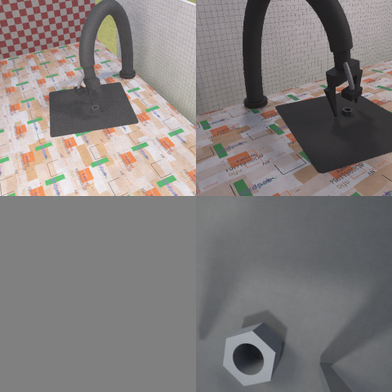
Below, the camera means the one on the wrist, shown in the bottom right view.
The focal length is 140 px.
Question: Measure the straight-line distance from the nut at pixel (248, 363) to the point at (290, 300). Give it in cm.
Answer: 5.2

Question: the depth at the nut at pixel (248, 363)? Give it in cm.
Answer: 9.8

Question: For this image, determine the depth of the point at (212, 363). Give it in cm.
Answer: 11.3

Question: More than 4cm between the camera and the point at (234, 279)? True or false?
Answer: true

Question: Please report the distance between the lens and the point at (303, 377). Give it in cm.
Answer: 10.0

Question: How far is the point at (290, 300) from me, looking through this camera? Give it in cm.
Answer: 9.6

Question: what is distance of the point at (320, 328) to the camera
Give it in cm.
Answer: 9.4

